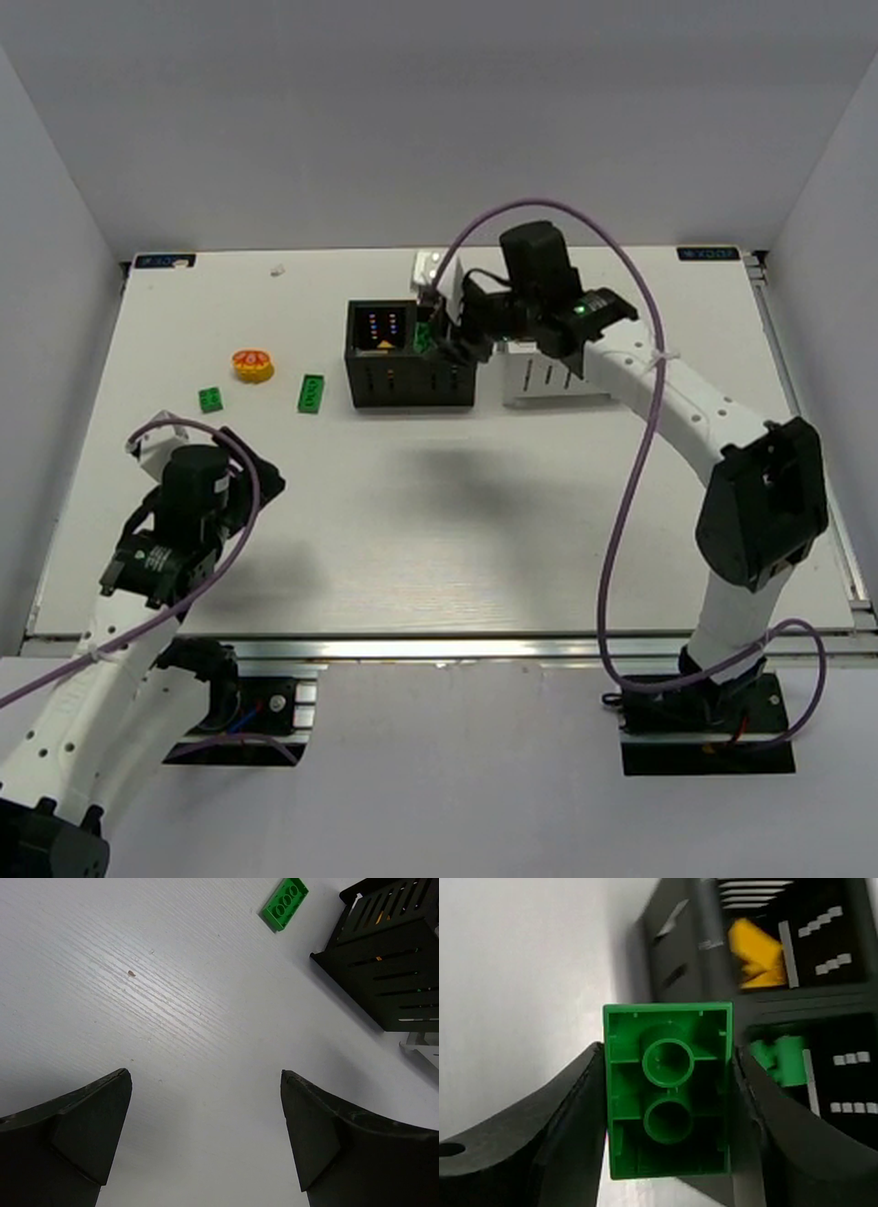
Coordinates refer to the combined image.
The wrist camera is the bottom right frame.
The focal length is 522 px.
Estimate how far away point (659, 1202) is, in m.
0.353
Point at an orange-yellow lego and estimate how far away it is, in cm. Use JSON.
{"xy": [752, 955], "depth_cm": 31.5}
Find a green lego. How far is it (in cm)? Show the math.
Location: (667, 1092)
Opposite edges: (667, 1004), (673, 1175)
Size in pixels = sqrt((673 - 667)**2 + (1175 - 1004)**2) = 171 px
Actual size ~ 4.7 cm
Depth = focal length * actual size / size in pixels = 522 * 4.7 / 171 = 14.3 cm
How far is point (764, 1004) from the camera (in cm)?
25.9
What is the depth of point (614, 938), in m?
0.379
